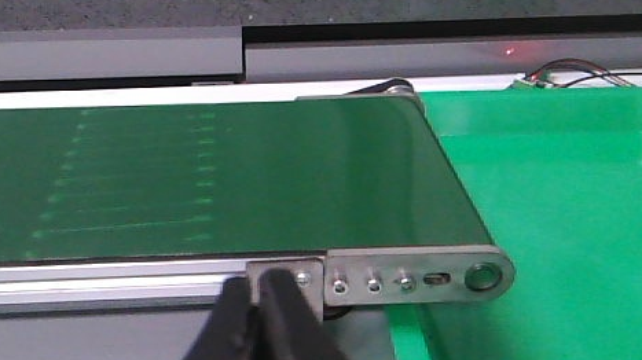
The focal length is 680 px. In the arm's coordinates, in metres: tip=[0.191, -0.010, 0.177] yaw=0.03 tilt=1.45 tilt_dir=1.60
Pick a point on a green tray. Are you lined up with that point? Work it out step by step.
Green tray: pixel (560, 239)
Spot straight below the gripper: below the picture
Error right in the picture ≈ 0.175 m
Error up in the picture ≈ 0.240 m
Picture right, in the arm's axes = (cos(yaw), sin(yaw)) = (cos(0.03), sin(0.03)) = (1.000, 0.030)
Picture up, in the arm's axes = (-sin(yaw), cos(yaw)) = (-0.030, 1.000)
Move = error right × picture right + error up × picture up = 0.175 × (1.000, 0.030) + 0.240 × (-0.030, 1.000) = (0.168, 0.245) m
Goal = tip + move = (0.191, -0.010) + (0.168, 0.245) = (0.359, 0.235) m
Distance to move = √(0.168² + 0.245²) = 0.297 m
Lined up (within 0.02 m)? 0.297 ≥ 0.02, so no
